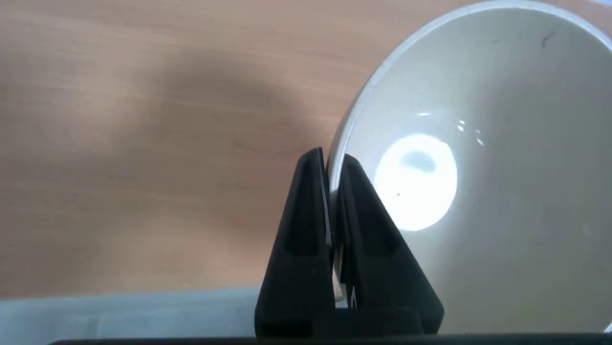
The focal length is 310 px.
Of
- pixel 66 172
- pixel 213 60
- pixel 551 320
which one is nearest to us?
pixel 551 320

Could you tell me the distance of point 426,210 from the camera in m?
0.168

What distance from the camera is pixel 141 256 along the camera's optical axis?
184mm

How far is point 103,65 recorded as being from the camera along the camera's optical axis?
230 mm

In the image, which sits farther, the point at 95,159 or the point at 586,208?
the point at 95,159

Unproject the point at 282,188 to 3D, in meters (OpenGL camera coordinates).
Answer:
(-0.017, -0.009, -0.233)

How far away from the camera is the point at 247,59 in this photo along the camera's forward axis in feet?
0.936

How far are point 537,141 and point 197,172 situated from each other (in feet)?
0.654

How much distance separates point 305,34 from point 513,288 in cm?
29.5

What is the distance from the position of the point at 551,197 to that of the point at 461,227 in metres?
0.042

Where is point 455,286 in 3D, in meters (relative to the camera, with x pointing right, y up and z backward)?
(0.074, -0.054, -0.153)

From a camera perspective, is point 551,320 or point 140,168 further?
point 140,168

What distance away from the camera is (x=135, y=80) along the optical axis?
23.4 cm

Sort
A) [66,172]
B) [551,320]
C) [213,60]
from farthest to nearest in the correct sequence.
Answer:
[213,60] > [66,172] > [551,320]

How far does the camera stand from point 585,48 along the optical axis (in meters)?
0.122

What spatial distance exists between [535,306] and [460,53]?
11.3cm

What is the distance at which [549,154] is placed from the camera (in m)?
0.149

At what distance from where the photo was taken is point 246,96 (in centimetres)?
26.4

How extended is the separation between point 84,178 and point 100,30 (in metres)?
0.133

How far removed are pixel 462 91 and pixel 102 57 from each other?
248mm

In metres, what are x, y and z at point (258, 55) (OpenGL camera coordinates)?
(-0.045, 0.114, -0.294)

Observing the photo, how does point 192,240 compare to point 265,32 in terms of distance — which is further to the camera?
point 265,32

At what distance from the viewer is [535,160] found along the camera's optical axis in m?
0.153
